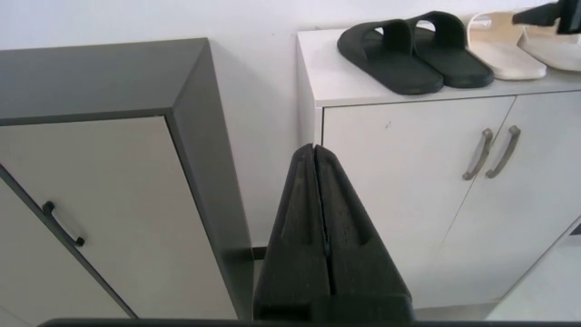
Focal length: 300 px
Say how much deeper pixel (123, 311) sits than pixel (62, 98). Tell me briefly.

It's 299 mm deeper.

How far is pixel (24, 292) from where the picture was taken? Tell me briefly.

Roughly 639 mm from the viewpoint.

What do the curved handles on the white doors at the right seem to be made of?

They seem to be made of metal.

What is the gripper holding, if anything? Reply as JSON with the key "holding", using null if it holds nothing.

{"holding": null}

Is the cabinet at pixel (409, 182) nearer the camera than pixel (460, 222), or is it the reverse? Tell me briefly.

The cabinet at pixel (409, 182) is closer to the camera.

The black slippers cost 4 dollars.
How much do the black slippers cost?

The black slippers cost 4 dollars.

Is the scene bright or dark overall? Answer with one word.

Bright

